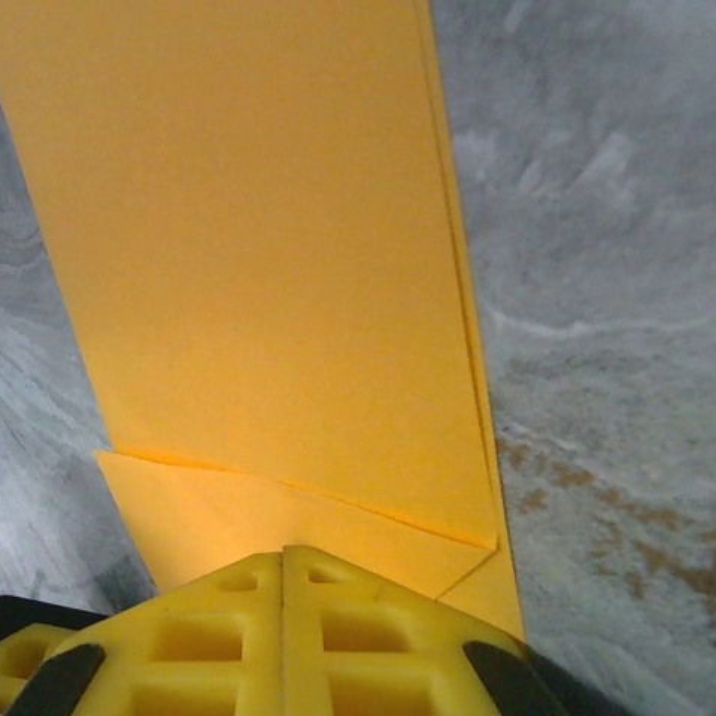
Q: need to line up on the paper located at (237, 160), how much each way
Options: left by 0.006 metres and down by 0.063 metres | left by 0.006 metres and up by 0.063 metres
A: left by 0.006 metres and up by 0.063 metres
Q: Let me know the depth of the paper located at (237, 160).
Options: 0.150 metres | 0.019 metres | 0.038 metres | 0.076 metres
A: 0.076 metres
